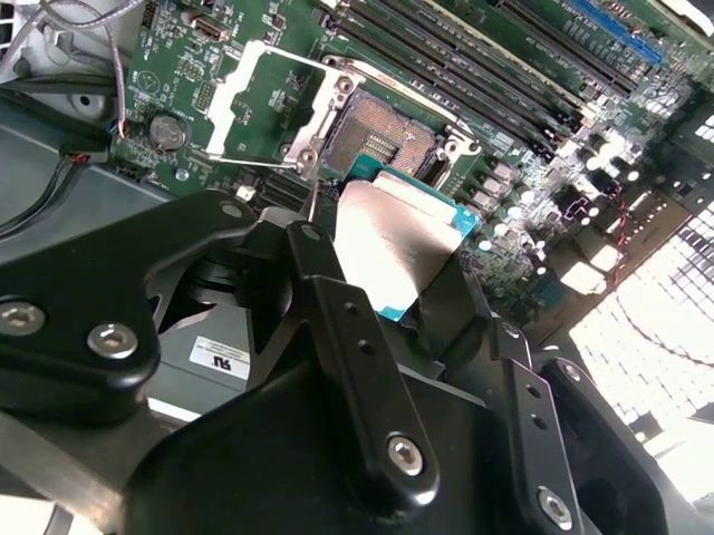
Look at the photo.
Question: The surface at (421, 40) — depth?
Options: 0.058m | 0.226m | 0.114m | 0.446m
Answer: 0.226m

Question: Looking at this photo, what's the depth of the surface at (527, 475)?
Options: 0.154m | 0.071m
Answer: 0.071m

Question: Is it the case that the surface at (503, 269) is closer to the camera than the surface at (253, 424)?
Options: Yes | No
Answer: No

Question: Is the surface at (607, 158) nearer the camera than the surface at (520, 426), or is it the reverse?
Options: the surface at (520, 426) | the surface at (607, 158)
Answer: the surface at (520, 426)

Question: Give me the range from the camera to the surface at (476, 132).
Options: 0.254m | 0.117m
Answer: 0.254m

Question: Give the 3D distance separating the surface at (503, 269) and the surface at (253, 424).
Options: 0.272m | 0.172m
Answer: 0.272m

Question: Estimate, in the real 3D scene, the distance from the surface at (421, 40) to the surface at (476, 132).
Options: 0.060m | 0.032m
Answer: 0.060m

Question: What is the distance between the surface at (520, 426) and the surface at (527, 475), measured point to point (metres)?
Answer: 0.012m.

